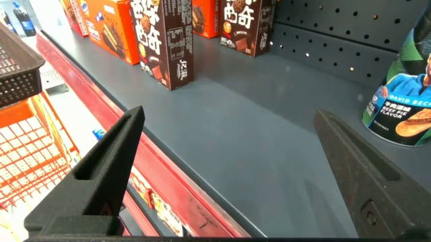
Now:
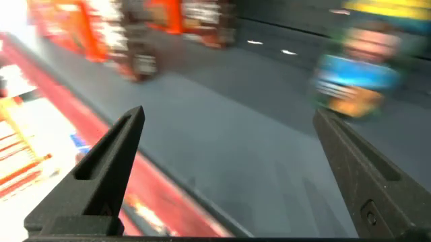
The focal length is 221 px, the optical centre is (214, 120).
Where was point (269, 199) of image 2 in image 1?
[316, 225]
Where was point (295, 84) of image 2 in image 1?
[335, 95]
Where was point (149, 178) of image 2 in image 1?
[184, 189]
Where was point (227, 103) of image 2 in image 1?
[264, 113]
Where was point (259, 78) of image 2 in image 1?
[295, 87]
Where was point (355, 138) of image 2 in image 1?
on the gripper
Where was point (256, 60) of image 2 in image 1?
[290, 67]
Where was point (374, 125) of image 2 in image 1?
[428, 147]
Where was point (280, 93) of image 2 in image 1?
[319, 105]
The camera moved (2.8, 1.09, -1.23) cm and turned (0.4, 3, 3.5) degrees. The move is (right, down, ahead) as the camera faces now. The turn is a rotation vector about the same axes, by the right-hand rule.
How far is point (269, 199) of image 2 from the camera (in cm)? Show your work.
Match in image 1: (316, 225)
Lens distortion: small
With the camera's turn undone = (316, 225) rotated by (-0.4, -3, -3.5) degrees = (309, 218)
Parallax in x = 309 - 269 = 40 px
Pixels from centre = 309 - 214 = 95 px
Depth = (focal length * move right - pixels from centre * move ahead) / parallax = (221 * 2.8 - 95 * (-1.23)) / 40 = (618.8 - (-116.85)) / 40 = 735.65 / 40 = 18.4 cm
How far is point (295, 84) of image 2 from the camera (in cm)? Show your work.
Match in image 1: (335, 95)
Lens distortion: small
With the camera's turn undone = (335, 95) rotated by (-0.4, -3, -3.5) degrees = (319, 90)
Parallax in x = 319 - 295 = 24 px
Pixels from centre = 319 - 214 = 105 px
Depth = (focal length * move right - pixels from centre * move ahead) / parallax = (221 * 2.8 - 105 * (-1.23)) / 24 = (618.8 - (-129.15)) / 24 = 747.95 / 24 = 31.2 cm
